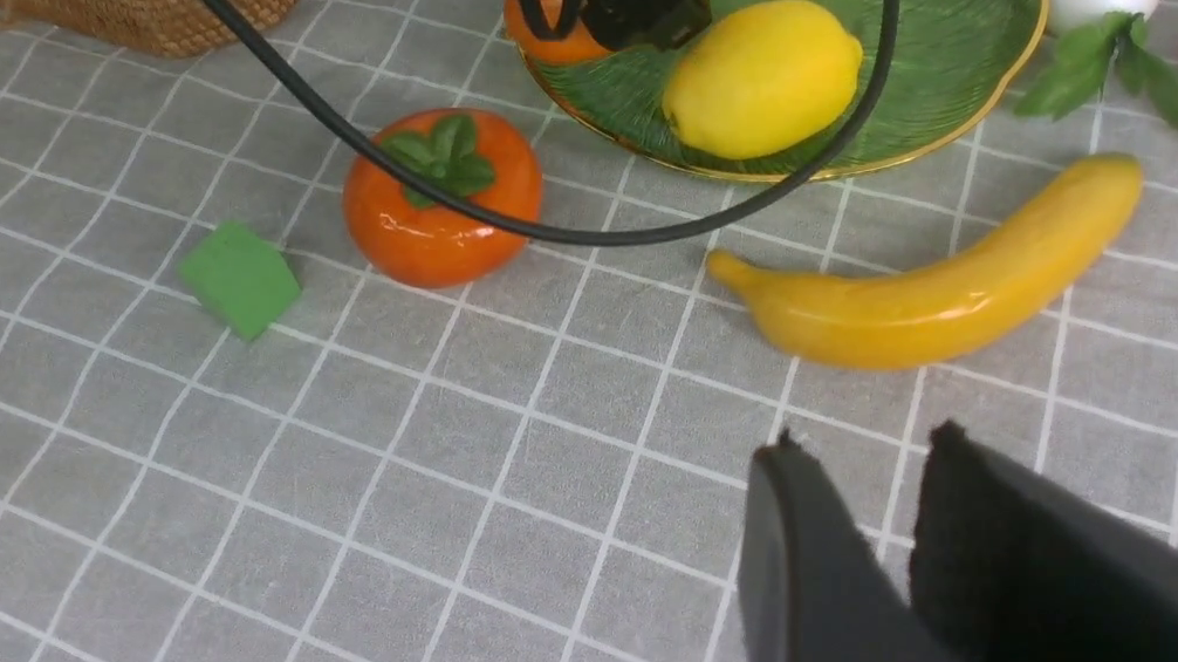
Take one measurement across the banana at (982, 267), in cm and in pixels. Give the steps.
Real size ≈ 15.3 cm
Edges: (756, 323), (1121, 233)
Size in the image = √((1121 - 756)² + (323 - 233)²) = 376 px
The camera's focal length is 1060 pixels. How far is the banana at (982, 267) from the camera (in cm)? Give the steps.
Depth = focal length × real size / size in the image = 1060 × 15.3 / 376 = 43.1 cm
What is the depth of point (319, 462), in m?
0.446
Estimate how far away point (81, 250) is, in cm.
52.0
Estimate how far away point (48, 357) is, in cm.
48.9
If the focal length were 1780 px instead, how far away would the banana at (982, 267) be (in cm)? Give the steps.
Depth = focal length × real size / size in the image = 1780 × 15.3 / 376 = 72.4 cm
